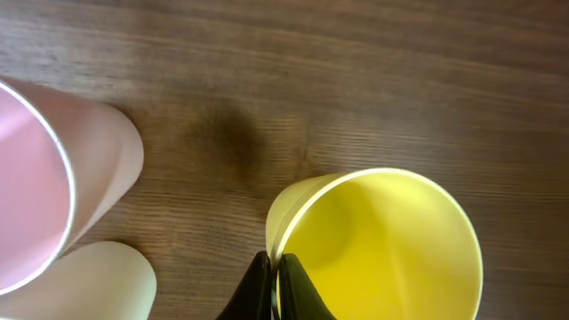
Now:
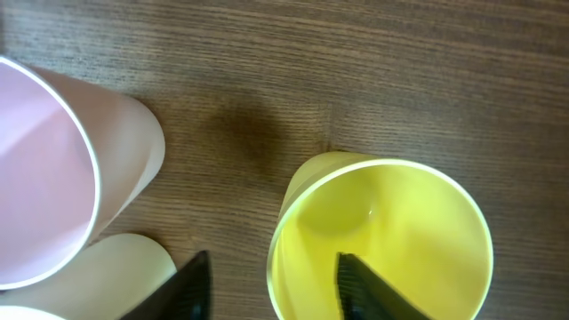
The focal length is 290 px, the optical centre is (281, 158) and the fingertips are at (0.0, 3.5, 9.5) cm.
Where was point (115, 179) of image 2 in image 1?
[91, 187]
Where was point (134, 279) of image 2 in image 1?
[112, 287]
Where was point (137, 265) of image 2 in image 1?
[115, 273]
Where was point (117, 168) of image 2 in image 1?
[94, 176]
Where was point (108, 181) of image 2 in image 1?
[85, 190]
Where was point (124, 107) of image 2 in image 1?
[102, 116]
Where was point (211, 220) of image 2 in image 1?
[189, 226]
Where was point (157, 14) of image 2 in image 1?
[135, 24]
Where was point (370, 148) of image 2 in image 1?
[344, 154]
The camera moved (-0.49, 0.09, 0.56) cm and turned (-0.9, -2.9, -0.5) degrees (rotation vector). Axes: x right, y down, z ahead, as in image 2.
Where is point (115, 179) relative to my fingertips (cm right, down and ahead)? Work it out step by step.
Match in image 1: (91, 187)
Lens distortion: small
With the camera's turn undone = (91, 187) rotated by (0.9, 2.9, 0.5) degrees = (111, 180)
Shift in x = 111 - 115 = -4 px, too small to triangulate
Depth ≈ 9.7 cm
Right of the camera = (x - centre x) · depth / focal length = (115 - 281) · 9.7 / 290 = -5.6 cm
Down from the camera = (y - centre y) · depth / focal length = (179 - 158) · 9.7 / 290 = 0.7 cm
From the fingertips = (right, down, depth) - fingertips = (-5.6, 0.7, 9.7) - (0.0, 3.5, 9.5) = (-5.6, -2.8, 0.2) cm
Between the fingers? no
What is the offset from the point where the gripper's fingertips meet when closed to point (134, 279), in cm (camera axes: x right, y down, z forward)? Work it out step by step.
Match in image 1: (112, 287)
Lens distortion: small
With the camera's turn undone = (112, 287) rotated by (0.9, 2.9, 0.5) degrees = (131, 277)
Shift in x = 131 - 134 = -3 px, too small to triangulate
Depth ≈ 14.2 cm
Right of the camera = (x - centre x) · depth / focal length = (134 - 281) · 14.2 / 290 = -7.2 cm
Down from the camera = (y - centre y) · depth / focal length = (279 - 158) · 14.2 / 290 = 5.9 cm
From the fingertips = (right, down, depth) - fingertips = (-7.2, 5.9, 14.2) - (0.0, 3.5, 9.5) = (-7.2, 2.4, 4.7) cm
Between the fingers? no
